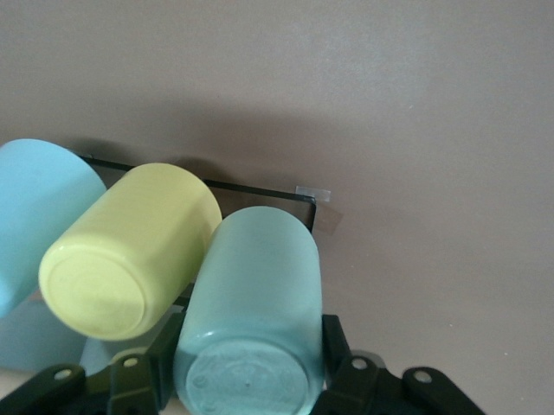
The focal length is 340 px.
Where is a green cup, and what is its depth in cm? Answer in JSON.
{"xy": [255, 303], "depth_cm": 13.0}
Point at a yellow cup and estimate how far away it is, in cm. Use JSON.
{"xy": [130, 251], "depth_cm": 14.7}
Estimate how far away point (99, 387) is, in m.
0.105
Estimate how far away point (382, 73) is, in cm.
25.9
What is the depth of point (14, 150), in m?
0.191
